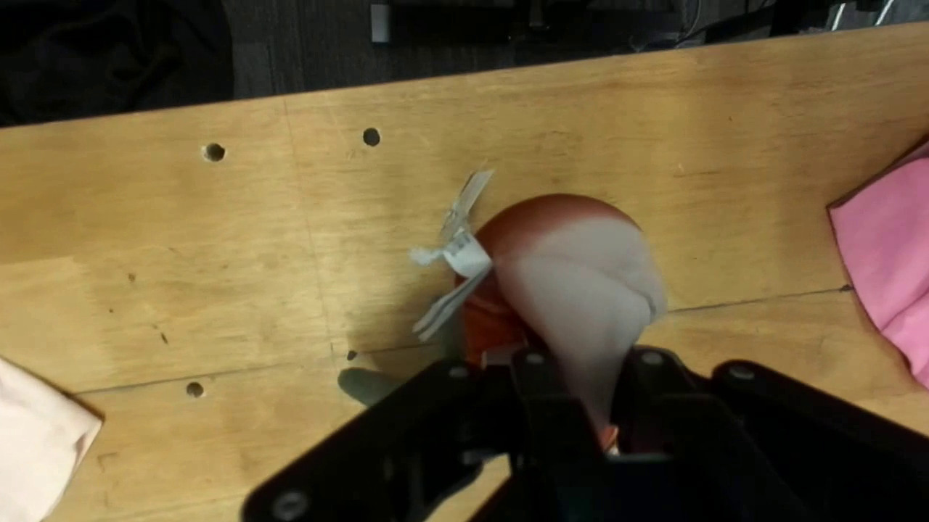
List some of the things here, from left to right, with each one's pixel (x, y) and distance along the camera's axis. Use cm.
1. light peach cloth: [45, 434], 29.2 cm
2. black fabric: [59, 59], 103.5 cm
3. pink cloth: [882, 232], 30.5 cm

